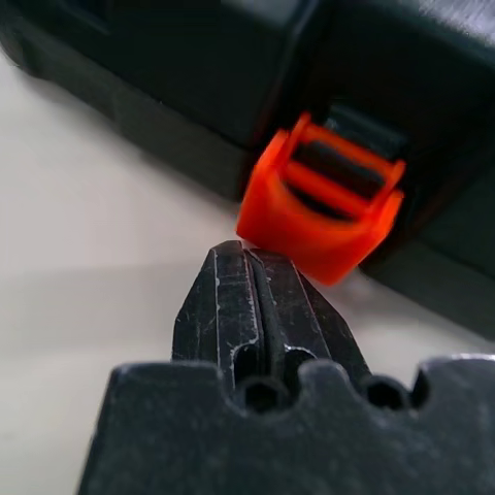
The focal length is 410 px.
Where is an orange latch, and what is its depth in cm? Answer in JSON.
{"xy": [320, 197], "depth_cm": 8.6}
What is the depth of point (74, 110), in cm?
12.9
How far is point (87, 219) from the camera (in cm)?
10.9
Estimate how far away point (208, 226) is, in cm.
11.5
